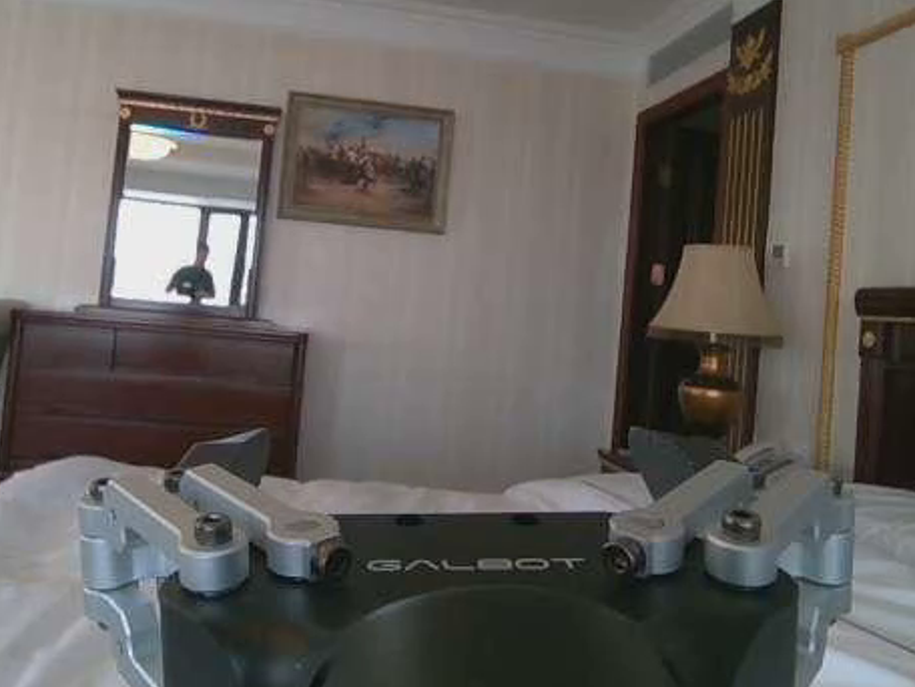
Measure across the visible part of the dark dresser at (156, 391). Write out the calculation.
Real size: about 110.3 cm
Endpoints: (5, 390), (302, 392)
Apparent size = sqrt((302 - 5)^2 + (392 - 390)^2) = 297 px
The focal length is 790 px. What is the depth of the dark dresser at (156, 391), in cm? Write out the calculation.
Distance = focal length * real size / apparent size = 790 * 110.3 / 297 = 293.4 cm
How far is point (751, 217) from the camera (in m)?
2.769
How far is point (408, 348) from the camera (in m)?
3.638
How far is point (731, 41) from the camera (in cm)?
298.1
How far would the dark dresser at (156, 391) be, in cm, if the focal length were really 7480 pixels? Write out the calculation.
Distance = focal length * real size / apparent size = 7480 * 110.3 / 297 = 2777.9 cm
